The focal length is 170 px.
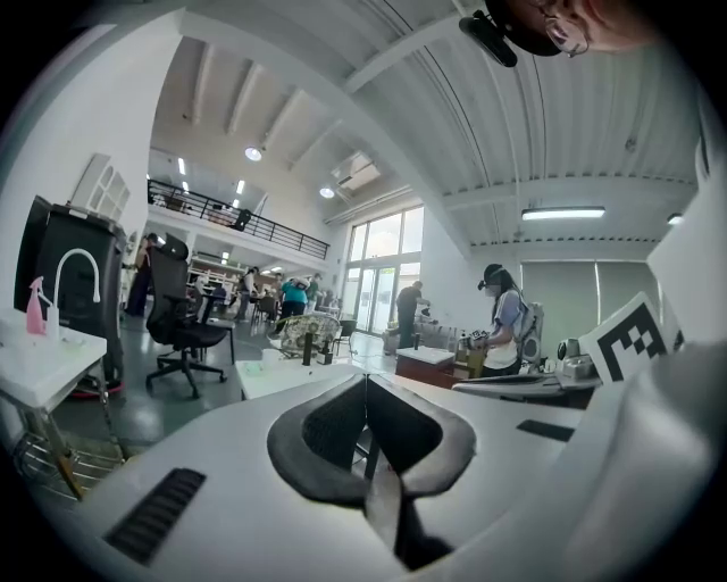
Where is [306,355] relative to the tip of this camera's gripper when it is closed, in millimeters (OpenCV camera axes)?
(-317, 290, 741)

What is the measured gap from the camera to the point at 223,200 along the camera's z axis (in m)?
4.19

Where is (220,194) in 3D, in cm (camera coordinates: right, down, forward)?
(-457.7, -306.7, 407.7)

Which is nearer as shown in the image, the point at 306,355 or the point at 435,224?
the point at 306,355

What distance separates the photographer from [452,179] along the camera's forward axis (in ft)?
6.09

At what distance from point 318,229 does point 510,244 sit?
6341 mm

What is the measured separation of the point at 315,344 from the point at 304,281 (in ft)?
8.39

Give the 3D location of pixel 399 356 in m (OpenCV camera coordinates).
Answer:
(0.338, 0.635, 1.574)

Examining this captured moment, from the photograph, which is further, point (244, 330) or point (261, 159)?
point (261, 159)

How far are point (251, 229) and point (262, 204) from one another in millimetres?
950

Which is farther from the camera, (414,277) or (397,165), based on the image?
(414,277)

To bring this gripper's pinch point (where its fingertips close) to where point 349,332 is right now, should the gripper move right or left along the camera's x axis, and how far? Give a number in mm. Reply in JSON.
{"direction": "left", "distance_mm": 224}

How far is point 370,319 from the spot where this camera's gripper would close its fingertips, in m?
5.47

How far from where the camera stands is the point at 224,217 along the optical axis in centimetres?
438.4

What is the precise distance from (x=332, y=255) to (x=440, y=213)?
16.644 ft

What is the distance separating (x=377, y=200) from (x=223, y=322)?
5.42m

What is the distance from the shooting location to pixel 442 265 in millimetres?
3981

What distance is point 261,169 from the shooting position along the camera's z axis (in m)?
4.50

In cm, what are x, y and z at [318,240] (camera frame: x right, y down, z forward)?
(-184.5, -203.8, 662.2)

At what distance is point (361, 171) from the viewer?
4.61m

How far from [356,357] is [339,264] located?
419.3 centimetres

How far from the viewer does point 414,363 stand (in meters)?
1.47

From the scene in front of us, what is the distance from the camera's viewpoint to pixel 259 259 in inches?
212.58

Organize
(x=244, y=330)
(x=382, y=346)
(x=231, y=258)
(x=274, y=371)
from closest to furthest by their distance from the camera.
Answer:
(x=274, y=371) → (x=244, y=330) → (x=382, y=346) → (x=231, y=258)

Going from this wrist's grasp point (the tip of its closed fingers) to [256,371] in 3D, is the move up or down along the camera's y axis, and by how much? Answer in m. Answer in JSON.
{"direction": "down", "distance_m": 0.283}

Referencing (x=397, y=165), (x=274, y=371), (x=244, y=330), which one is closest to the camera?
(x=274, y=371)

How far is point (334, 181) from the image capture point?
5571 mm
